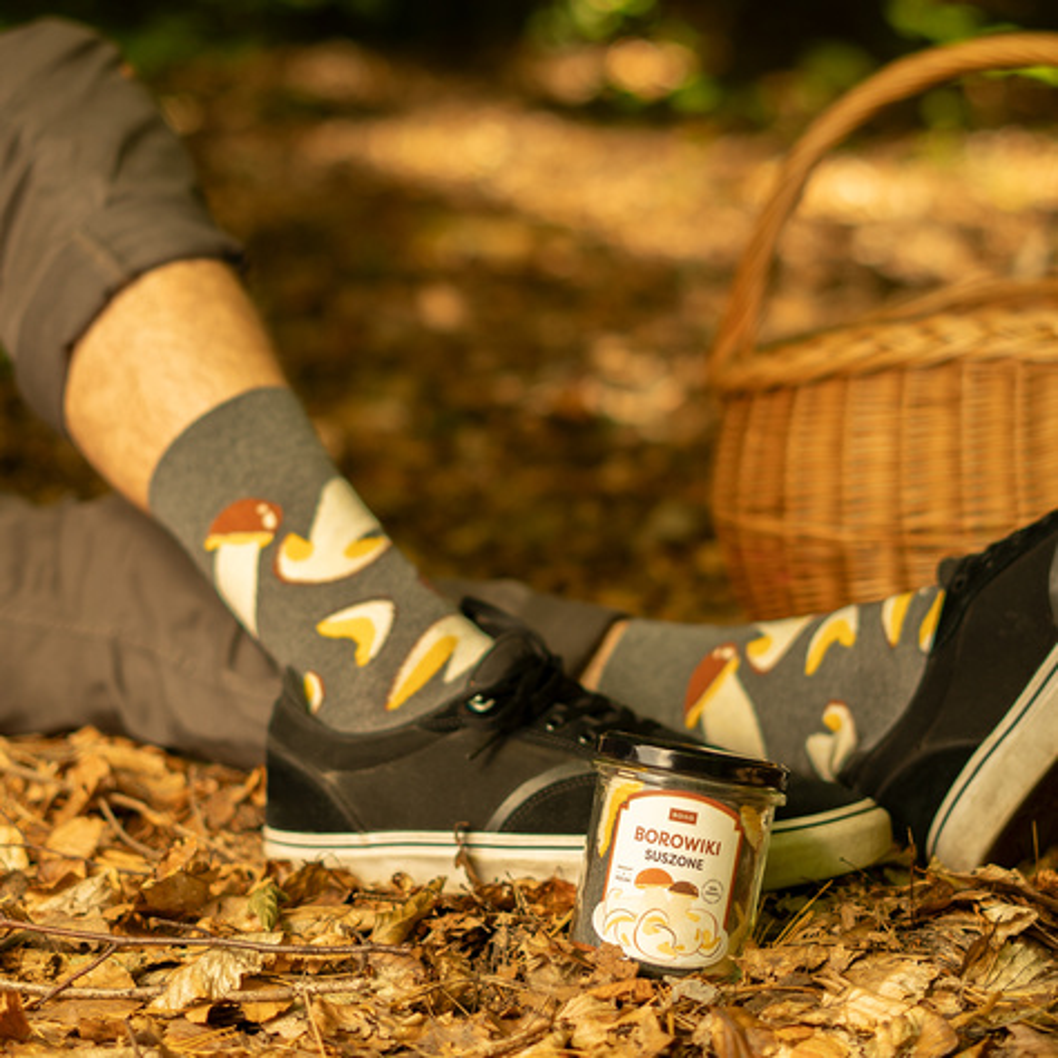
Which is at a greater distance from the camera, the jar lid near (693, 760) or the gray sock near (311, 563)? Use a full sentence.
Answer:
Of the jar lid near (693, 760) and the gray sock near (311, 563), the one with the larger depth is the gray sock.
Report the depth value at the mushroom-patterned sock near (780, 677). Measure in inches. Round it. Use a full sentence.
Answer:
Relative to the camera, the mushroom-patterned sock near (780, 677) sits at a depth of 35 in.
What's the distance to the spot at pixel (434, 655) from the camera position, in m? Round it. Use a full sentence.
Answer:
The depth of the spot at pixel (434, 655) is 0.83 m.
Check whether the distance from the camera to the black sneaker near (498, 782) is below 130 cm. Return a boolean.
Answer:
true
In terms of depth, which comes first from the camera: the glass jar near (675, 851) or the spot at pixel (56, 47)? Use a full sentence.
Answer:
Looking at the glass jar near (675, 851) and the spot at pixel (56, 47), what sits nearer the lens is the glass jar near (675, 851).
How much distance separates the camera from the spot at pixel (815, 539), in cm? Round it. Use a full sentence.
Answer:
The estimated depth of the spot at pixel (815, 539) from the camera is 110 cm.
